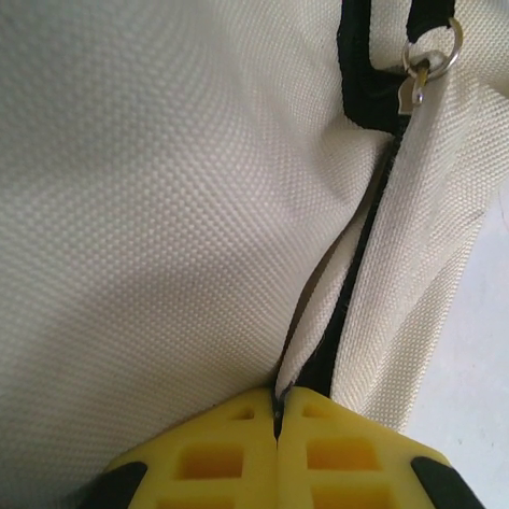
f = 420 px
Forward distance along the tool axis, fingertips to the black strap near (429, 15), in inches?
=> 1.3 inches
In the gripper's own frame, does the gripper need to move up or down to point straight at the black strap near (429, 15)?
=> up
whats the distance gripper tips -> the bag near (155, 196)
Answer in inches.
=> 2.2 inches
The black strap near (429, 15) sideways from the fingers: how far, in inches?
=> right: 1.2 inches
